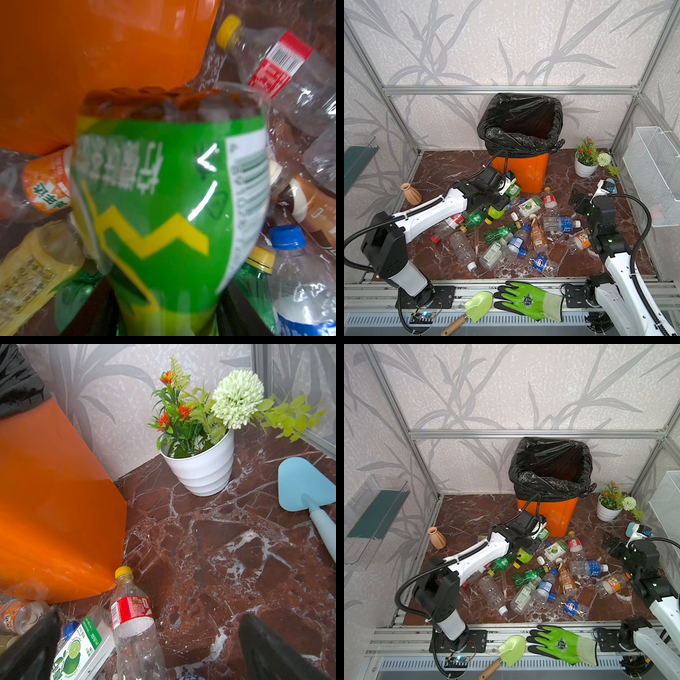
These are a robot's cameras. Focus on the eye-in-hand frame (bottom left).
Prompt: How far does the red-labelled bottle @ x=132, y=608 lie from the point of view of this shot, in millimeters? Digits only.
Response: 269

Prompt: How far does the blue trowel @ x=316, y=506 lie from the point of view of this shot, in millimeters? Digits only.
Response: 271

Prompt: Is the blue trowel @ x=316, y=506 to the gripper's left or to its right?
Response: right

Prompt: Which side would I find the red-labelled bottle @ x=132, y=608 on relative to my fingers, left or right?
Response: left

